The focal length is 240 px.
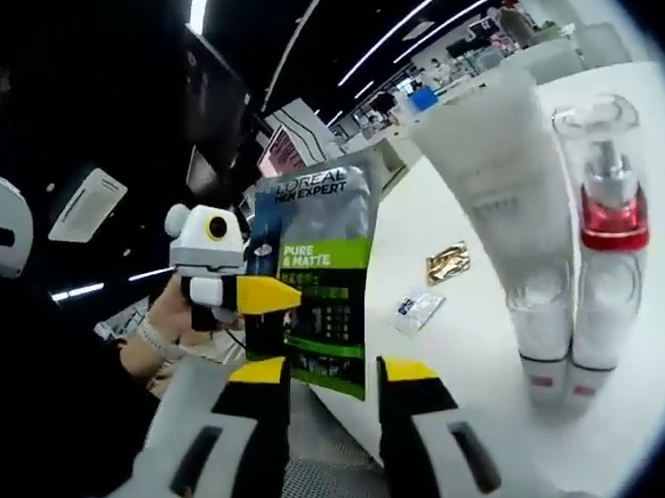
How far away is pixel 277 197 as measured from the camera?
191 millimetres

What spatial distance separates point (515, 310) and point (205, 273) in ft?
0.704

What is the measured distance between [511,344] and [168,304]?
338mm

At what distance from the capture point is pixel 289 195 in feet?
0.600

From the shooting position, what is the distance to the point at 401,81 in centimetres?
418.5

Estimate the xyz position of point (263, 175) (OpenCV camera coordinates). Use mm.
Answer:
(-278, -297, 911)

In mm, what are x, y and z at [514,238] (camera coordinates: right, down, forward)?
(78, -5, 81)

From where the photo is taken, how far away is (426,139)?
0.087 meters

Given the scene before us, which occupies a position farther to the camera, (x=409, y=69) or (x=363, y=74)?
(x=363, y=74)

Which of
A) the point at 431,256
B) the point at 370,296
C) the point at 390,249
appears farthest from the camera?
the point at 390,249

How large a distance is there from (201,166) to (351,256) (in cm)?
164.0

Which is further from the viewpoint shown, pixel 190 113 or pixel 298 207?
pixel 190 113

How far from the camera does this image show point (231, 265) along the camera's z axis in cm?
24.0

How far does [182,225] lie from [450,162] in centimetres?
24.9

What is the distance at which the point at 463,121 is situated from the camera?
0.070m

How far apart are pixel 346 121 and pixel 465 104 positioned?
225.44 inches

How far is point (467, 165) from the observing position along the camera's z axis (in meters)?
0.080

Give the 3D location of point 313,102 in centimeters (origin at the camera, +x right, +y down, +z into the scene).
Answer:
(-44.5, -344.1, 487.9)

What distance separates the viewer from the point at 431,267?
31.6 centimetres

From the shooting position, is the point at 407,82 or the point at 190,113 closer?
the point at 190,113

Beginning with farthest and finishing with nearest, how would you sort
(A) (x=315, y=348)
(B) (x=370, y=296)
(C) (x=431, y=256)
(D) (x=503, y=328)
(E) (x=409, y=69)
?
(E) (x=409, y=69)
(B) (x=370, y=296)
(C) (x=431, y=256)
(D) (x=503, y=328)
(A) (x=315, y=348)

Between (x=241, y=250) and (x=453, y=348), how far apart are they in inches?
9.40

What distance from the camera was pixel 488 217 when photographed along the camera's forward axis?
3.43 inches
